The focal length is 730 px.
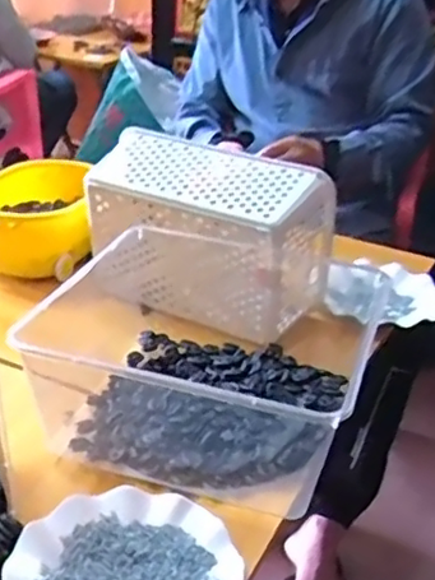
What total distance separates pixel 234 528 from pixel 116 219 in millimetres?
451

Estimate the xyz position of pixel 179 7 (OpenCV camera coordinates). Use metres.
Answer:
(-0.092, -0.650, 1.852)

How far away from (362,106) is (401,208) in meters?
0.218

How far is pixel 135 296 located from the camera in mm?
987

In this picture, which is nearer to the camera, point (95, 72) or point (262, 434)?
point (262, 434)

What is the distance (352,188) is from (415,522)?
675 mm

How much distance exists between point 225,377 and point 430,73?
1.024m

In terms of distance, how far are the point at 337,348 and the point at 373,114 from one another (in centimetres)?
73.4

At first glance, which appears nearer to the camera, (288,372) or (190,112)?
(288,372)

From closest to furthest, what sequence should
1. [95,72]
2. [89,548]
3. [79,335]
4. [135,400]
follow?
[89,548]
[135,400]
[79,335]
[95,72]

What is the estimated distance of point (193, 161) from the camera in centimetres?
96.3

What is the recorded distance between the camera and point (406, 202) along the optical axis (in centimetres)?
155.9

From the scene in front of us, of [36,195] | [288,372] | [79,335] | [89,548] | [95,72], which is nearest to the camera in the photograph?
[89,548]

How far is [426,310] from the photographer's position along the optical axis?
1.021 meters

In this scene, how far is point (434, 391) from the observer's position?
180.1 centimetres

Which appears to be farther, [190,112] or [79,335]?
[190,112]

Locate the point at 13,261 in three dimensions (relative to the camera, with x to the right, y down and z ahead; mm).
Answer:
(-283, -37, 1028)

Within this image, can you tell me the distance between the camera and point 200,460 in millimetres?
691

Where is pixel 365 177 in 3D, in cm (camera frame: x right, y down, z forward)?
(28.7, -21.2, 149.7)

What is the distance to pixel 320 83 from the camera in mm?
1566

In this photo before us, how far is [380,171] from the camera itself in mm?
1474

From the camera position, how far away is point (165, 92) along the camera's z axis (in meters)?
1.920

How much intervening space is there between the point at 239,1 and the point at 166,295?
87.1 cm
